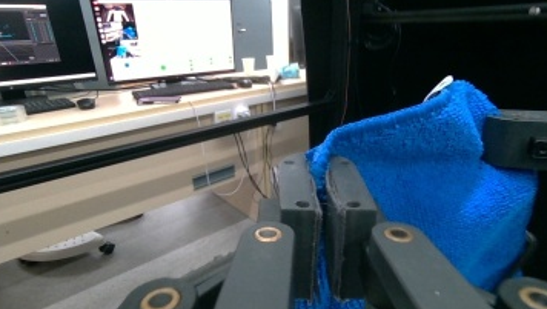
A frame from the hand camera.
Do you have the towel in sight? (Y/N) Y.
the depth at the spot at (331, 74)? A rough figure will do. 1.4 meters from the camera.
